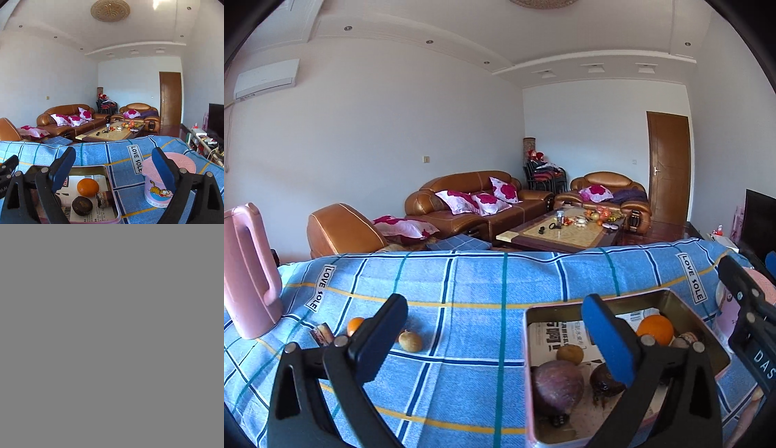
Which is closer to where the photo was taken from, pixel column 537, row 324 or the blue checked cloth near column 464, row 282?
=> pixel column 537, row 324
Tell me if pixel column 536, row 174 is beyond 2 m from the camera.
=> yes
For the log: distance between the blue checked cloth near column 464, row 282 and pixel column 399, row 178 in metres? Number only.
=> 2.37
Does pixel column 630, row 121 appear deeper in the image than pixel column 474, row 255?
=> yes
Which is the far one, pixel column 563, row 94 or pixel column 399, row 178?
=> pixel column 563, row 94
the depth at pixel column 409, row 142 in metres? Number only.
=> 2.26
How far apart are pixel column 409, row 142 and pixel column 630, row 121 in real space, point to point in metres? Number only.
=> 3.75
